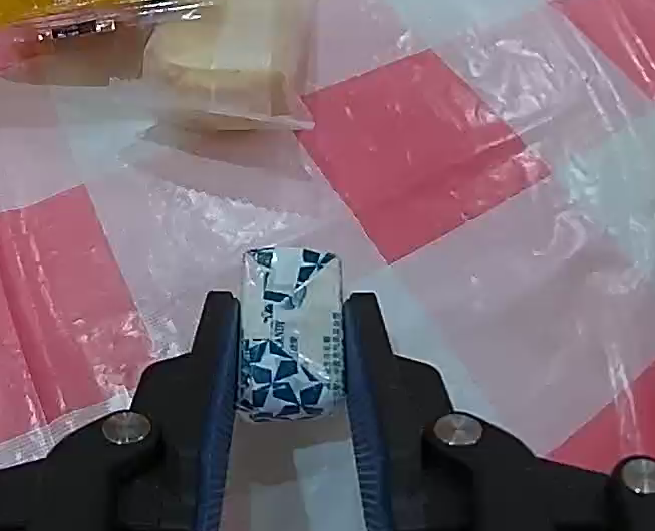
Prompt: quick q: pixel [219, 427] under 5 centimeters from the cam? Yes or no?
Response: no

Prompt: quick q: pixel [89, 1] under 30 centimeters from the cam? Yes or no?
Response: yes

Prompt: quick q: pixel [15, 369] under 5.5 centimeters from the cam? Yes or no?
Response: no

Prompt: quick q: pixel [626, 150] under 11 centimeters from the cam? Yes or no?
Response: no

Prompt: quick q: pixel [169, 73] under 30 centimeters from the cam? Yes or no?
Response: yes

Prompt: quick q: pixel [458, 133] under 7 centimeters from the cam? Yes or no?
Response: no

